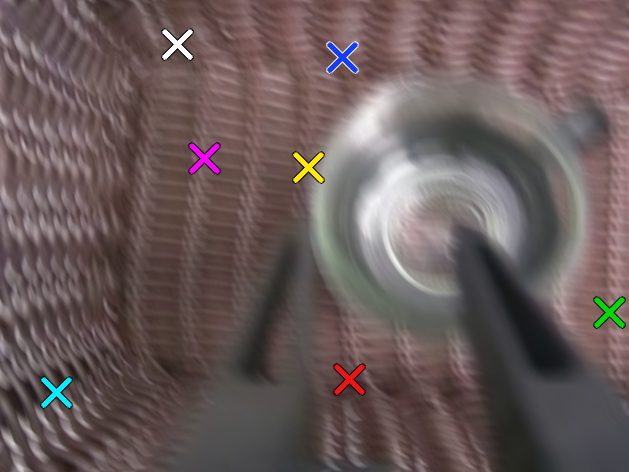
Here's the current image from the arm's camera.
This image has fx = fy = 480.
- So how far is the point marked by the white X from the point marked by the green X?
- Roughly 20.4 centimetres
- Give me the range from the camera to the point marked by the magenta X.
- Roughly 19.4 centimetres
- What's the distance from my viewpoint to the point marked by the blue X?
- Roughly 19.0 centimetres
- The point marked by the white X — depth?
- Roughly 19.2 centimetres
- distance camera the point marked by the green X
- Roughly 18.9 centimetres
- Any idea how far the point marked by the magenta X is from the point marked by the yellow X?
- Roughly 4.1 centimetres
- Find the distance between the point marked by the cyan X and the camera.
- Roughly 15.4 centimetres
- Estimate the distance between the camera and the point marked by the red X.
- Roughly 18.9 centimetres
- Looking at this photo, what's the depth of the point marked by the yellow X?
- Roughly 19.4 centimetres
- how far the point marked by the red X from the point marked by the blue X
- Roughly 12.7 centimetres
